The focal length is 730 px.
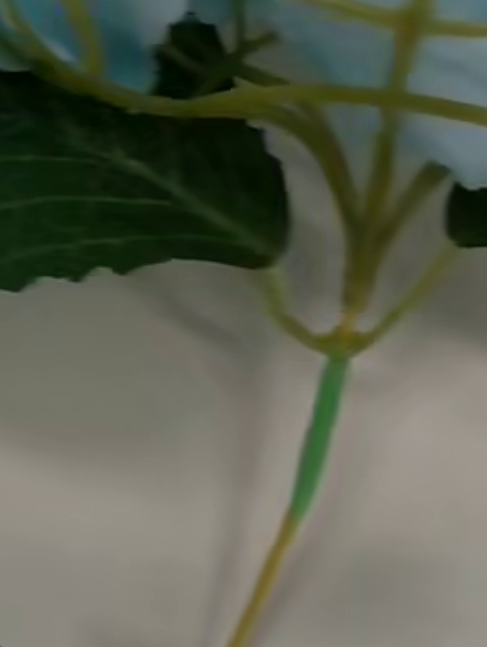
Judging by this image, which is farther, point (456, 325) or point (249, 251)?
point (456, 325)

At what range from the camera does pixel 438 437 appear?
0.429 feet

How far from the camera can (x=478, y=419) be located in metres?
0.129

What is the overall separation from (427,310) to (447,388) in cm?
1.5

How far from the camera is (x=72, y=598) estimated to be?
0.148 m

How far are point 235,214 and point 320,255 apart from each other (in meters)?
0.033

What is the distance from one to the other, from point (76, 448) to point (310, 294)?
5.4 cm

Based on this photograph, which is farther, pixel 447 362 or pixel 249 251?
pixel 447 362

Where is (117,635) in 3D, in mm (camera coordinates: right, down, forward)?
(-25, 63, 149)

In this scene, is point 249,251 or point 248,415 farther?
point 248,415

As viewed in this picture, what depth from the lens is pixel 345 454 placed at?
0.440 feet

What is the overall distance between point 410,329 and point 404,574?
0.048 meters

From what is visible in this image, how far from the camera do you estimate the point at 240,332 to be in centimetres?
13.2

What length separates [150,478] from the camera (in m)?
0.140

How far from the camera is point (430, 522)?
13.5 cm

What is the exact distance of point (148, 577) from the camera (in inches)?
5.71

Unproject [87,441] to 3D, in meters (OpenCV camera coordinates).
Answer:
(-0.029, 0.022, 0.140)

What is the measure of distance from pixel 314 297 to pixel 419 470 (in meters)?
0.038

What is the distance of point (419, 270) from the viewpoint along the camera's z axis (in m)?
0.125

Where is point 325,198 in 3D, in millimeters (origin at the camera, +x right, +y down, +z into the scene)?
(14, -22, 124)
